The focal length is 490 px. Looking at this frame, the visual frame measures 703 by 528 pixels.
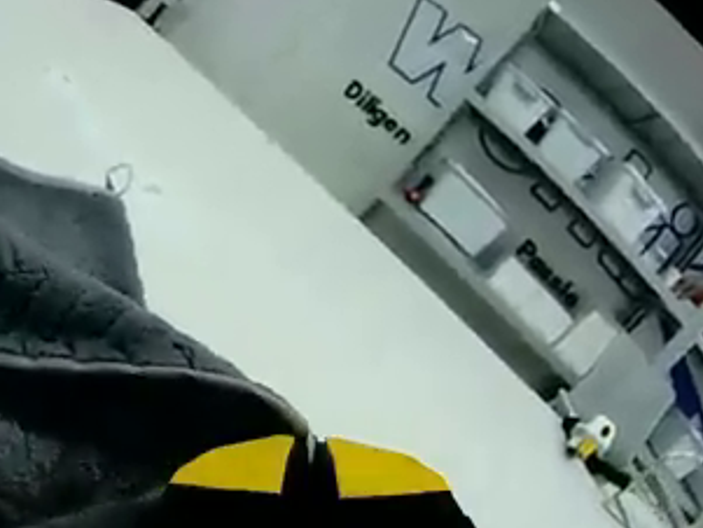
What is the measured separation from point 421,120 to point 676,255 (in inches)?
65.15

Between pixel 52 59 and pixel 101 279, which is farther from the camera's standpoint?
pixel 52 59

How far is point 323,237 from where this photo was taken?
75.8 centimetres

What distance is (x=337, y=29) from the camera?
8.247 ft

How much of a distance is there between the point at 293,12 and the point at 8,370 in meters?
2.749

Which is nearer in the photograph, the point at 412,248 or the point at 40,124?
the point at 40,124

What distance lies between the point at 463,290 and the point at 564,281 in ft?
1.895

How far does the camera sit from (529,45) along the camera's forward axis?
2.318 metres

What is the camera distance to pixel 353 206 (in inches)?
106.67

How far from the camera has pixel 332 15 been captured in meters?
2.491

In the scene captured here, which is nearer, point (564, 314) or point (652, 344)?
point (564, 314)

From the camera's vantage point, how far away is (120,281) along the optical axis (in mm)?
295

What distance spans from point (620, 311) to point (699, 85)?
1374mm

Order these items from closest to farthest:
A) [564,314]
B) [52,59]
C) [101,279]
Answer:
[101,279] → [52,59] → [564,314]

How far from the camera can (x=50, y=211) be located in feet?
0.924

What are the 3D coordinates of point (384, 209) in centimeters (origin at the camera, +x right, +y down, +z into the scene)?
(16.9, -27.8, 251.8)

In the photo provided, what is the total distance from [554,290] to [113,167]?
2.515m

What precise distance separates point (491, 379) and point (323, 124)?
82.79 inches

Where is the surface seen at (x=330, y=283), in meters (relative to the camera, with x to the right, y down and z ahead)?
(-0.026, 0.025, 0.621)

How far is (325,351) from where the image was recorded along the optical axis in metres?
0.475

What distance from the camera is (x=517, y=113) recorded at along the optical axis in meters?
2.033

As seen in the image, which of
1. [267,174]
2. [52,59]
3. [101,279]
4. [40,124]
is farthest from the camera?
[267,174]

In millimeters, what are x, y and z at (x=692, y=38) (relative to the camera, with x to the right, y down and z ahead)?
(2018, -1212, 2138)
